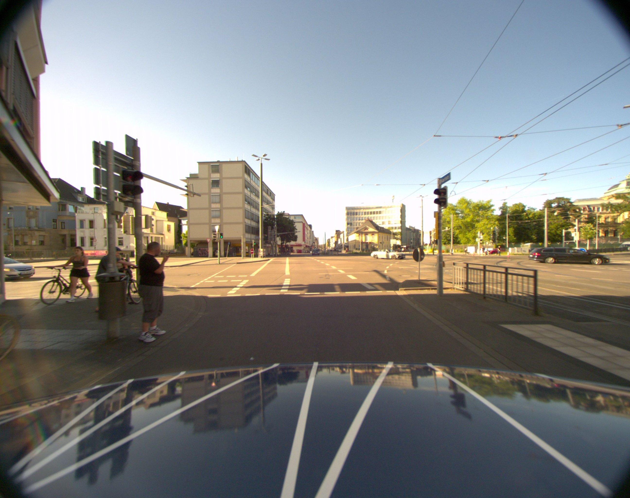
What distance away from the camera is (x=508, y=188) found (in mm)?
18086

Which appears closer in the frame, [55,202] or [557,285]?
[55,202]

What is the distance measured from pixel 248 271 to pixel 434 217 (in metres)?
12.9

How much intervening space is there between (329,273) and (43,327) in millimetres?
11657

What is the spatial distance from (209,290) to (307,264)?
41.1ft

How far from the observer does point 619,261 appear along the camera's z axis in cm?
2011

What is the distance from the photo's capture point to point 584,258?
60.7 ft

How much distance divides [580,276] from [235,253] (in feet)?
157

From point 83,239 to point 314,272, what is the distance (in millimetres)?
67138

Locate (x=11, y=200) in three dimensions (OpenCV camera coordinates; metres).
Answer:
(-8.69, -1.46, 6.31)

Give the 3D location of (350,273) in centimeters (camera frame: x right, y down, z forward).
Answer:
(211, 140, 1375)

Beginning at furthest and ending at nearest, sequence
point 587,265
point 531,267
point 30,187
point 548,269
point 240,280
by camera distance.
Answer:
point 587,265
point 531,267
point 548,269
point 240,280
point 30,187

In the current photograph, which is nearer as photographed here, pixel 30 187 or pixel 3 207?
pixel 30 187

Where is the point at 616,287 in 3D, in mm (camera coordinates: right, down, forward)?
(11342, 1362, 8345)

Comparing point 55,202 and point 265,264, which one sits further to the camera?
point 265,264

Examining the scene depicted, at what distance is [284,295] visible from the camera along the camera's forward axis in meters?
8.04

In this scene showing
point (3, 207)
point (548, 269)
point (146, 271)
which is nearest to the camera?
point (146, 271)

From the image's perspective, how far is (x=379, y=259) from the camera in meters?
28.1

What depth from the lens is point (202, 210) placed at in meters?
45.3

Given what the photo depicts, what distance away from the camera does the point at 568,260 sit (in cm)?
1891

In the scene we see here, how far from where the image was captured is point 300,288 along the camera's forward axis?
937 centimetres

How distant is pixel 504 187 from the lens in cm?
1823

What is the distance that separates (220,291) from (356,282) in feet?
19.8
